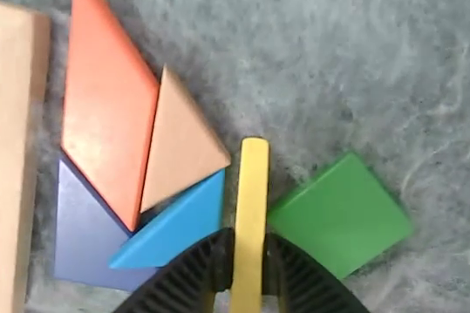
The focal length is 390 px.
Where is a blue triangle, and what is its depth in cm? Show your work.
Pixel: (176, 230)
Edge pixels: (113, 268), (222, 196)
Size in pixels = √((222 − 113)² + (268 − 196)²) = 131 px
True size ≈ 4.5 cm
Distance = focal length × true size / size in pixels = 390 × 4.5 / 131 = 13.4 cm
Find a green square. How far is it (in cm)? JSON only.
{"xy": [340, 215], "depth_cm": 13.0}
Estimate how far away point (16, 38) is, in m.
0.108
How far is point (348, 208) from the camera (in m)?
0.129
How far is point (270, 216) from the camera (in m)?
0.129
